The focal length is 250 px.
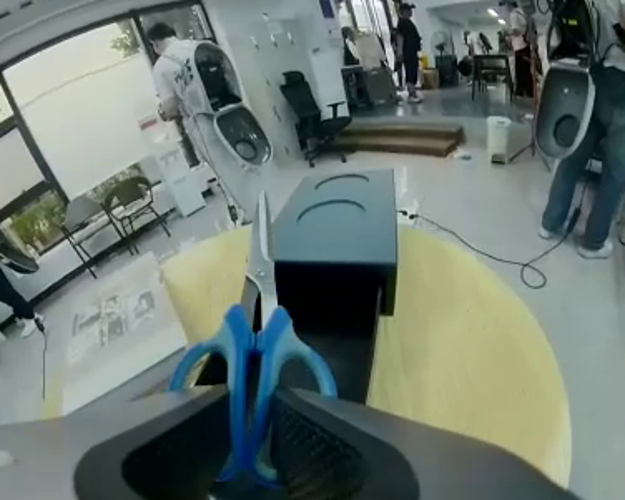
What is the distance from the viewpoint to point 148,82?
2.197 m

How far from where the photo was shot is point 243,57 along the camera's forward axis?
2.466 meters

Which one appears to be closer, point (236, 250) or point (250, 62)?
point (236, 250)

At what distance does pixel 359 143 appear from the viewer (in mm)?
2979

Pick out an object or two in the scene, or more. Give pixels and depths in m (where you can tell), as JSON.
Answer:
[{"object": "handles", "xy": [240, 406]}, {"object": "container", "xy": [336, 235], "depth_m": 0.261}]

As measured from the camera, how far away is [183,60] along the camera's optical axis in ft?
3.612

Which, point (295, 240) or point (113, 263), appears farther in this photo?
point (113, 263)

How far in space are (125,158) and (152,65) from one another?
117.5cm

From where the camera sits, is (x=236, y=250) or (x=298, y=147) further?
(x=298, y=147)

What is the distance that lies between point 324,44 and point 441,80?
3565 millimetres

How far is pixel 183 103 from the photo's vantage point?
1.248m

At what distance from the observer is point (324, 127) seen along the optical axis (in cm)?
273.7

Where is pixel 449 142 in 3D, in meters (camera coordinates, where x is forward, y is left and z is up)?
(2.434, -1.442, 1.098)

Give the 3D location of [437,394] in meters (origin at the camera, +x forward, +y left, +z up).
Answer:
(0.185, -0.108, -0.115)

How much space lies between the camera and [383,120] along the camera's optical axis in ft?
10.258

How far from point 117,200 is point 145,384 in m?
2.836

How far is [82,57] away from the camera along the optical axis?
1.587 metres

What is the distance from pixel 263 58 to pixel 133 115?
1.639 meters
